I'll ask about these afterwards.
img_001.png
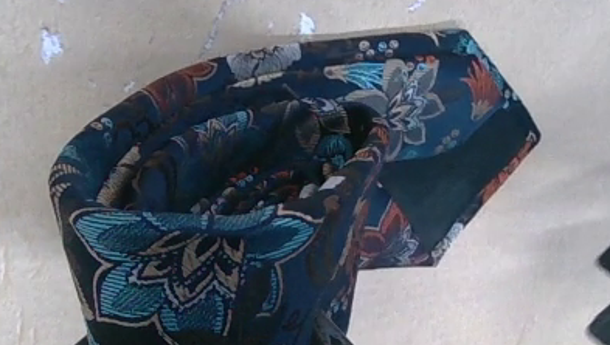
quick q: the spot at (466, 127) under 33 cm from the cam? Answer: Yes.
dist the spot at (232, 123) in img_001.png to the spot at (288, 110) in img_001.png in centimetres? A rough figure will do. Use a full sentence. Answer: The segment joining the spot at (232, 123) in img_001.png and the spot at (288, 110) in img_001.png has a length of 2 cm.
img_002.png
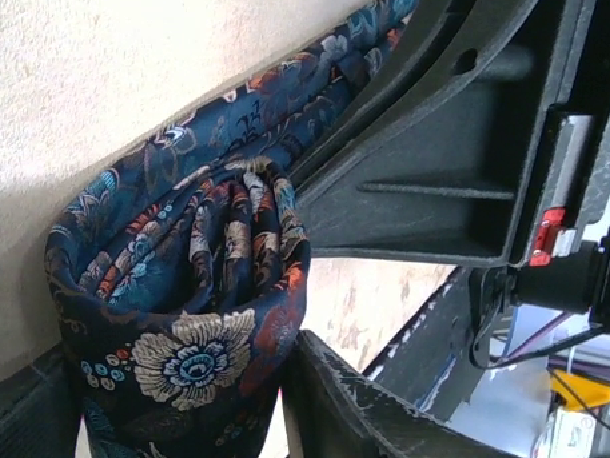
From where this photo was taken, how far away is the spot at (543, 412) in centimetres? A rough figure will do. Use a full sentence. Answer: The spot at (543, 412) lies at roughly 90 cm from the camera.
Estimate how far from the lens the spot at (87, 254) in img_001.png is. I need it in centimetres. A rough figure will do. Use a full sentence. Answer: The camera is separated from the spot at (87, 254) in img_001.png by 9 cm.
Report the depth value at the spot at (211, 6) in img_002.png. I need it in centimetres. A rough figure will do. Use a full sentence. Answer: The range from the camera to the spot at (211, 6) in img_002.png is 17 cm.
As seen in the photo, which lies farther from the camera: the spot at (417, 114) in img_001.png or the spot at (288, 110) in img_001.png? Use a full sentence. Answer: Depth comparison of the spot at (417, 114) in img_001.png and the spot at (288, 110) in img_001.png: the farther is the spot at (417, 114) in img_001.png.
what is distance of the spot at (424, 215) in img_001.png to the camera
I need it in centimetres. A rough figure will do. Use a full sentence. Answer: The camera sees the spot at (424, 215) in img_001.png at a depth of 22 cm.
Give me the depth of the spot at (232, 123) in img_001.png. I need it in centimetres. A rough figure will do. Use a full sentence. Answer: Looking through the camera, the spot at (232, 123) in img_001.png is about 16 cm away.
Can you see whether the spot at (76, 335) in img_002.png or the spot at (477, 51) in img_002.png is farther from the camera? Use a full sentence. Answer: Of the pair the spot at (76, 335) in img_002.png and the spot at (477, 51) in img_002.png, the one farther out is the spot at (477, 51) in img_002.png.
